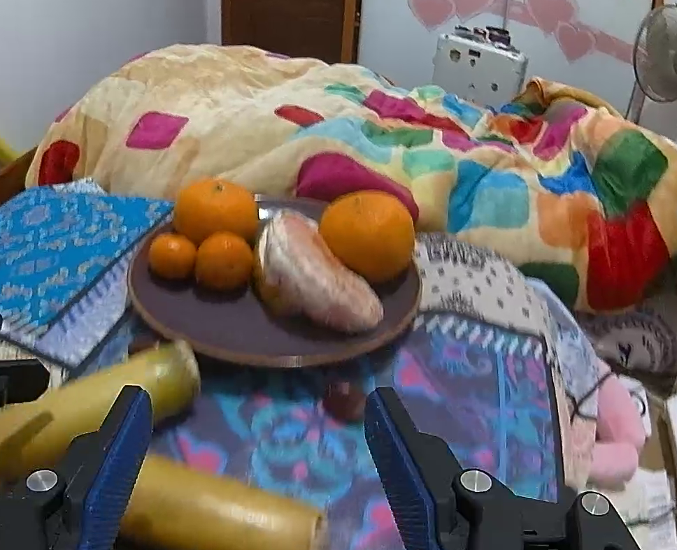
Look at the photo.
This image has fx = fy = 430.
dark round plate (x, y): (398,311)
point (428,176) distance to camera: 57 cm
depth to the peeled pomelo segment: 24 cm
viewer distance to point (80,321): 24 cm
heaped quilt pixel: (408,136)
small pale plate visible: no
